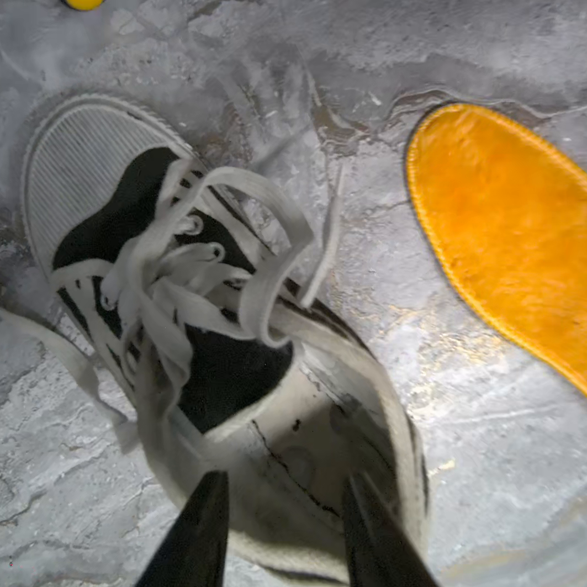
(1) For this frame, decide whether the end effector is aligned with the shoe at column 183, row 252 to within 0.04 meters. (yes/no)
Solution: no
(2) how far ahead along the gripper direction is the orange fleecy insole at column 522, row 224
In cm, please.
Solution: 12.1
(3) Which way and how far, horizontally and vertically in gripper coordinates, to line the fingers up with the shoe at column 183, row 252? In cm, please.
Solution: left by 3.7, up by 3.8
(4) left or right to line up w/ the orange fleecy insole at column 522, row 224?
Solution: right
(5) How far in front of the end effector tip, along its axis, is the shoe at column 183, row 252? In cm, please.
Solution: 6.1
